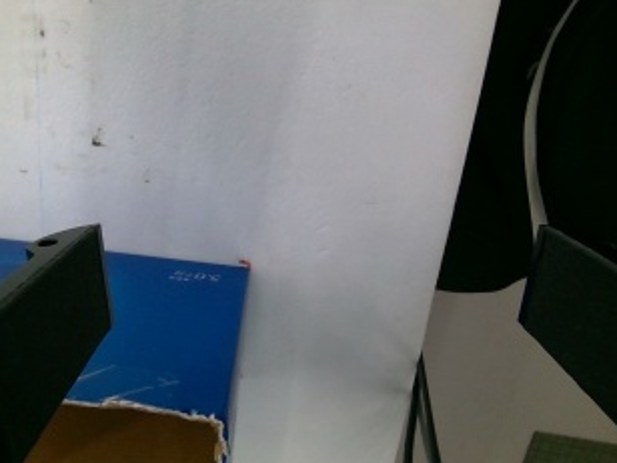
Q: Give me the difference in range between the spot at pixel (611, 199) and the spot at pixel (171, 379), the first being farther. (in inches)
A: 8.3
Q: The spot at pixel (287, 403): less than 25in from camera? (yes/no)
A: yes
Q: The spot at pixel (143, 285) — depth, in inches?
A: 10.5
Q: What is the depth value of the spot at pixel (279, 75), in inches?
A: 11.4
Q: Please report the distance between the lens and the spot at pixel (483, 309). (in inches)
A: 42.2
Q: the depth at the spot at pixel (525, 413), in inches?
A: 46.1
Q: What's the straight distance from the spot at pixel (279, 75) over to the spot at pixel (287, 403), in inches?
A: 10.1
